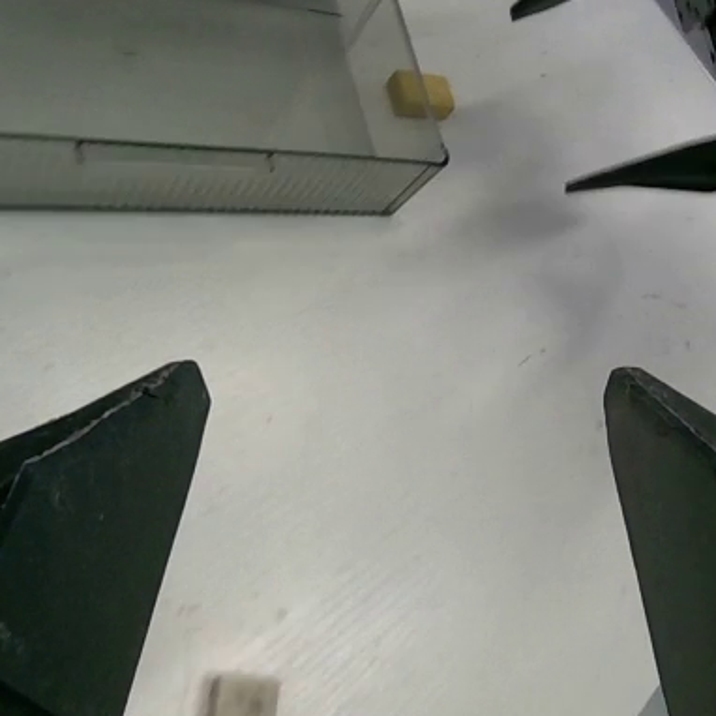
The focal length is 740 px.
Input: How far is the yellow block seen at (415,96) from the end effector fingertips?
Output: 23.3 centimeters
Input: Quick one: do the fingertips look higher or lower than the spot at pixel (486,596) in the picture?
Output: higher
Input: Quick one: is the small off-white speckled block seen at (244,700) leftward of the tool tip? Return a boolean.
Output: true
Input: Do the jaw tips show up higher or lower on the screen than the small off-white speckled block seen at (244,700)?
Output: higher
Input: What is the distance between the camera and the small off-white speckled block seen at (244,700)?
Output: 23.8 centimeters
